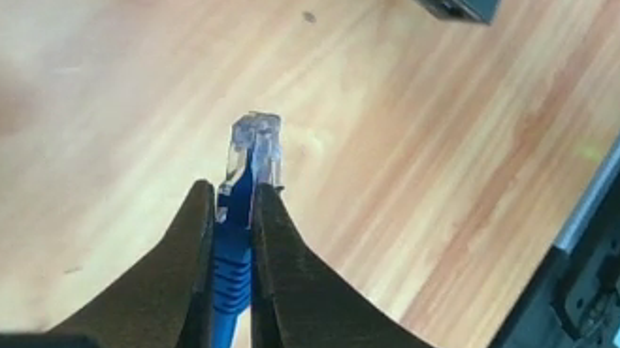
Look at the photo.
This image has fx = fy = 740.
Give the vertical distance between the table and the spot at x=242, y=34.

0 centimeters

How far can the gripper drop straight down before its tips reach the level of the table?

8 centimeters

